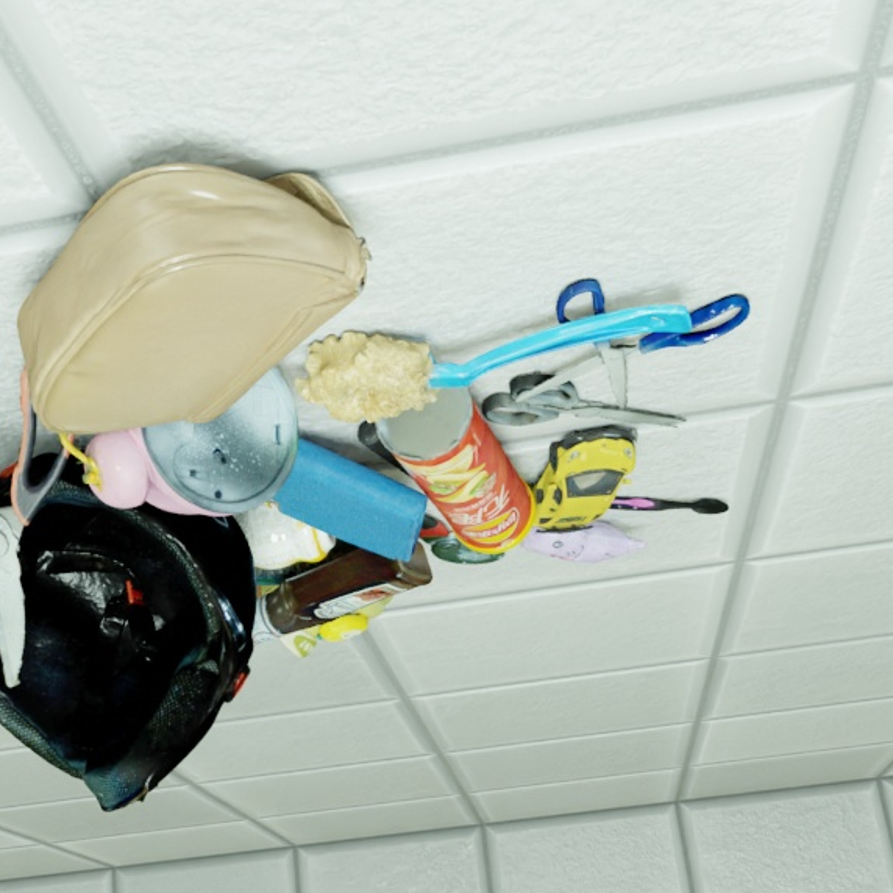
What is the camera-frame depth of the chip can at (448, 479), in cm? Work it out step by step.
Opposite edges: (419, 408), (506, 552)
Physical span parallel to the image plane ≈ 12.5 cm
Span in the image = √((506 − 419)² + (552 − 408)²) = 168 px
Focal length ≈ 1430 px
Depth = focal length × physical span / span in the image = 1430 × 12.5 / 168 = 106.4 cm
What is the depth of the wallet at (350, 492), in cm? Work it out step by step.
Opposite edges: (286, 477), (419, 538)
Physical span parallel to the image plane ≈ 10.9 cm
Span in the image = √((419 − 286)² + (538 − 477)²) = 146 px
Depth = focal length × physical span / span in the image = 1430 × 10.9 / 146 = 106.8 cm
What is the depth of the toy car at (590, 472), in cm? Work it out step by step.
Opposite edges: (581, 429), (581, 528)
Physical span parallel to the image plane ≈ 8.0 cm
Span in the image = 528 − 429 = 99 px
Depth = focal length × physical span / span in the image = 1430 × 8.0 / 99 = 115.6 cm
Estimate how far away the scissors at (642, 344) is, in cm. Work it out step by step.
Opposite edges: (557, 298), (747, 317)
Physical span parallel to the image plane ≈ 12.7 cm
Span in the image = √((747 − 557)² + (317 − 298)²) = 191 px
Depth = focal length × physical span / span in the image = 1430 × 12.7 / 191 = 95.1 cm
